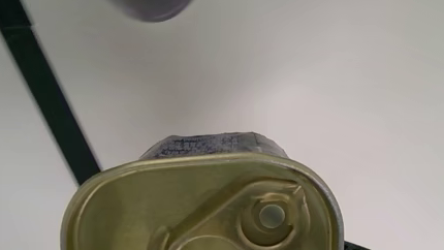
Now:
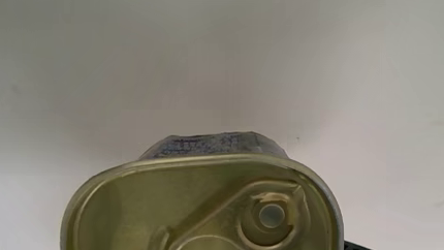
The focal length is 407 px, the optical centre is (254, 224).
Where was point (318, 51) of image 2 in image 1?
[438, 34]
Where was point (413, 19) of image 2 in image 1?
out of view
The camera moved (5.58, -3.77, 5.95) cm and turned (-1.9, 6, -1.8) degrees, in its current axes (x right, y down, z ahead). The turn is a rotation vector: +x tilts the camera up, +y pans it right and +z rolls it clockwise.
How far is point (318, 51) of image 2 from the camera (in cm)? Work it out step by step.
Match in image 1: (438, 34)
Lens distortion: small
Corrected for the turn = (438, 34) rotated by (1.9, -6, 1.8) degrees = (397, 31)
Shift in x = 397 − 318 = 79 px
Pixels from centre = 397 − 254 = 143 px
Depth = (focal length × move right − pixels from centre × move ahead) ÷ shift = (407 × 5.58 − 143 × 5.95) ÷ 79 = (2271.06 − 850.85) ÷ 79 = 1420.21 ÷ 79 = 18.0 cm
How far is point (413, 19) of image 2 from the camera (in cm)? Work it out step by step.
Match in image 1: out of view, so can't triangulate
Estimated depth ≈ 17.5 cm
